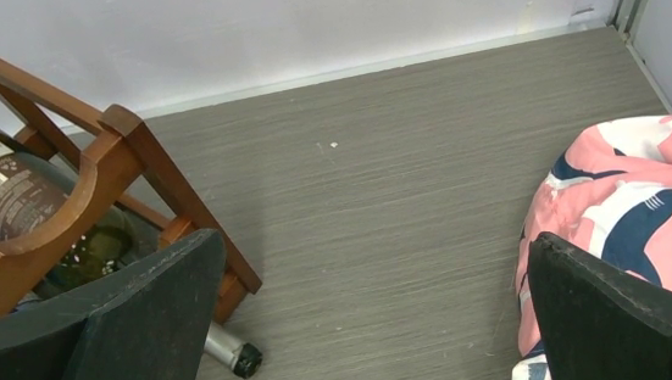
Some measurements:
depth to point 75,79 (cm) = 68.8
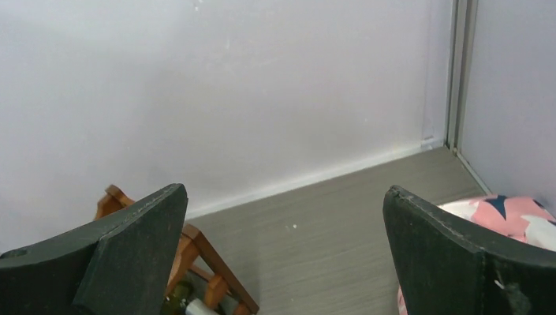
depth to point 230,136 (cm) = 74.9
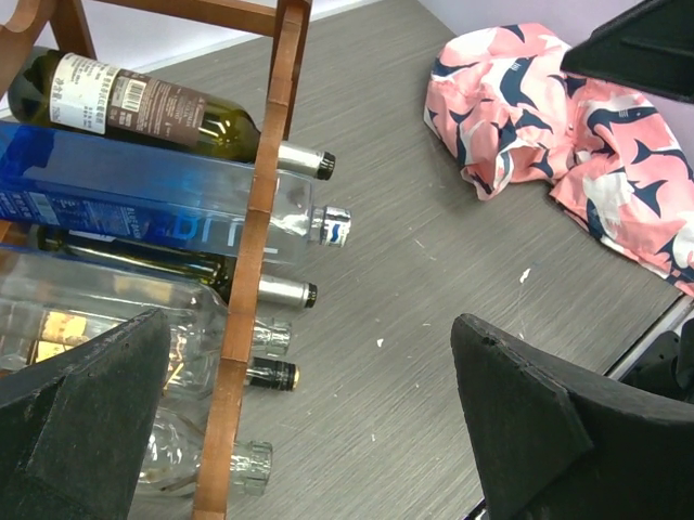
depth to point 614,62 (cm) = 29.3
